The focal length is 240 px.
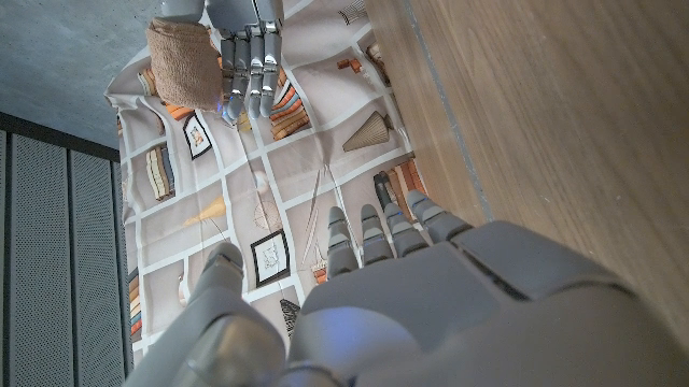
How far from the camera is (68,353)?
101.3 cm

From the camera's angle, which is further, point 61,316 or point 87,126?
point 87,126

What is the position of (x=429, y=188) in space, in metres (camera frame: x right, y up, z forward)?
(0.200, 0.023, 0.533)

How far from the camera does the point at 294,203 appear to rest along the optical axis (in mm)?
623

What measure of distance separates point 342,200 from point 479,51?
1.375 ft

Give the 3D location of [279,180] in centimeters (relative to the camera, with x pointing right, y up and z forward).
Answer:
(-15.7, 4.8, 62.9)

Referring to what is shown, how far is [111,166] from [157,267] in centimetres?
115.6

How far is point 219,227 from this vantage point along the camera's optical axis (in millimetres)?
645

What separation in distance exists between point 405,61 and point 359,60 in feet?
0.835

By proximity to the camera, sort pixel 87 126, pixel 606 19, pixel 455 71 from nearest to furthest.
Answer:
pixel 606 19
pixel 455 71
pixel 87 126

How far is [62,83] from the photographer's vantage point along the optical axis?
39.69 inches

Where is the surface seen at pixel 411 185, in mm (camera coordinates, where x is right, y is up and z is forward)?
(174, 32, 576)

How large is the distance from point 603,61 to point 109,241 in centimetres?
179.4

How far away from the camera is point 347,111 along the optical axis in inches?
25.05

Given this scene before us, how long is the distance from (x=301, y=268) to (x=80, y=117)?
1433mm

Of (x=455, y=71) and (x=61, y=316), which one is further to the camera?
(x=61, y=316)

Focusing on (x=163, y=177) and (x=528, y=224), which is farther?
(x=163, y=177)

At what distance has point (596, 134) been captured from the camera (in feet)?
0.428

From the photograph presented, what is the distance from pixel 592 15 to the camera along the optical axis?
4.56 inches

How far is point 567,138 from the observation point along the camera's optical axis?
149mm

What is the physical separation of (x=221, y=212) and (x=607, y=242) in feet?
2.296

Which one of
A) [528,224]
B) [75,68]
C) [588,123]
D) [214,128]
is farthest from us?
[75,68]

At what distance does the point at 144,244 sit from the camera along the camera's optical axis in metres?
0.699
